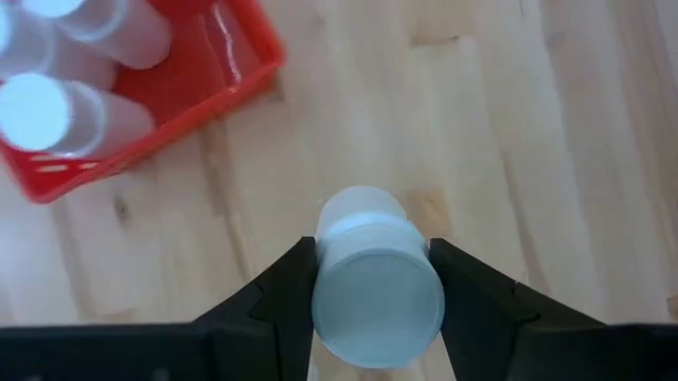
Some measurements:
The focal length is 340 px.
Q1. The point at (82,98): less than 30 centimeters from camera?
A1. Yes.

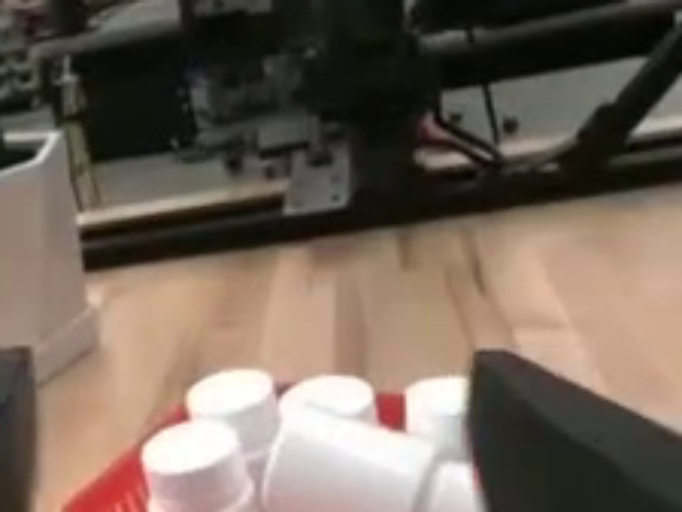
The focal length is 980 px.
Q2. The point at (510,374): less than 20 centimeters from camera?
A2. Yes.

